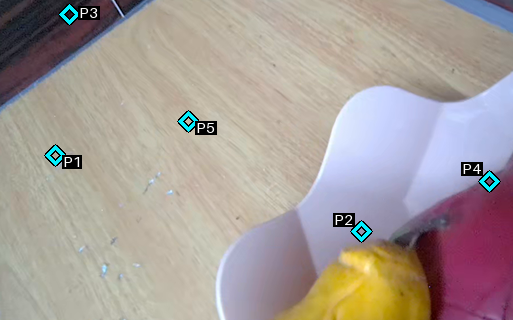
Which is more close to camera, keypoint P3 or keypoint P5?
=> keypoint P5
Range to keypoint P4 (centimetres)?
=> 13.4 centimetres
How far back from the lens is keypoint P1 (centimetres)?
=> 31.4 centimetres
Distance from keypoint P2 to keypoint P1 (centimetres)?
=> 25.4 centimetres
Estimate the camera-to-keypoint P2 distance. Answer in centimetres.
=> 16.8 centimetres
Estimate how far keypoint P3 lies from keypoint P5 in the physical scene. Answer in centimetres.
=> 22.5 centimetres
